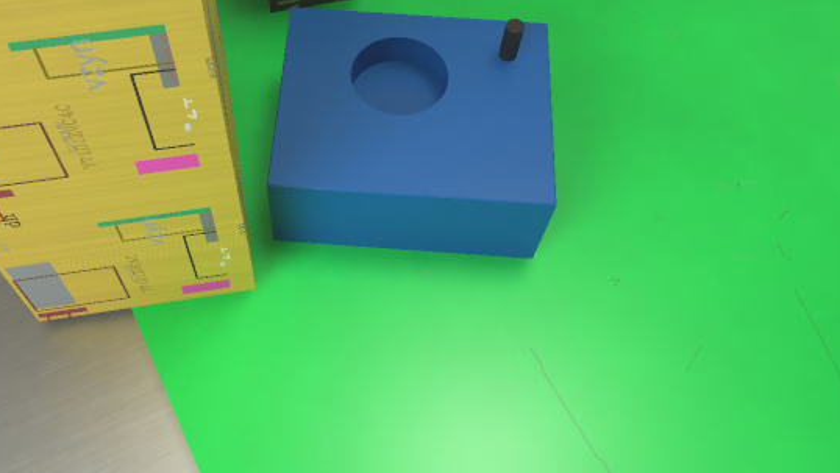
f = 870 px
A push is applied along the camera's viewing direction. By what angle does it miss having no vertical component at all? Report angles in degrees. 62°
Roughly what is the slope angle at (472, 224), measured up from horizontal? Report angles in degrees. 90°
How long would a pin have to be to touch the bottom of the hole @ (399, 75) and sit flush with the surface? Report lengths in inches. 0.5 inches
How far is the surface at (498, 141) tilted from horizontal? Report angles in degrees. 0°
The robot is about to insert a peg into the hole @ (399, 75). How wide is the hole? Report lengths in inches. 1.3 inches
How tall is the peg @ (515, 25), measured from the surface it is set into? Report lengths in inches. 0.6 inches
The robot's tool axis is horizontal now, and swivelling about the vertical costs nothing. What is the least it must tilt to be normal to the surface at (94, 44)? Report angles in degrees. 0°
